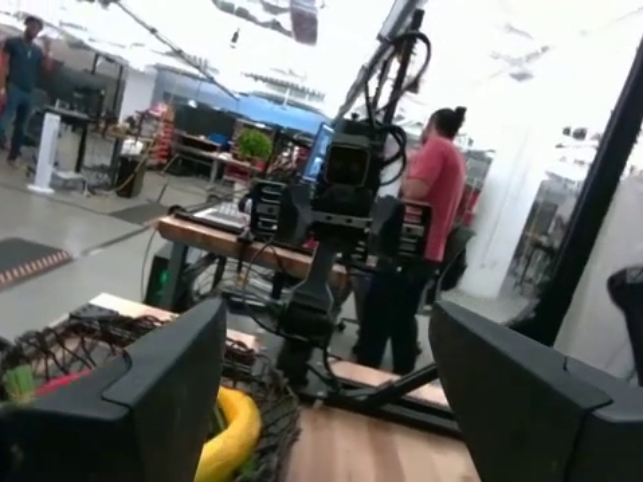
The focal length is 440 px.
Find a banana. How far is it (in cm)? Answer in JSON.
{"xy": [227, 451], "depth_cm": 41.8}
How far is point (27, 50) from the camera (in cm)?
499.6
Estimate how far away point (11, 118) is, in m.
5.211
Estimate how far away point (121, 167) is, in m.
5.685
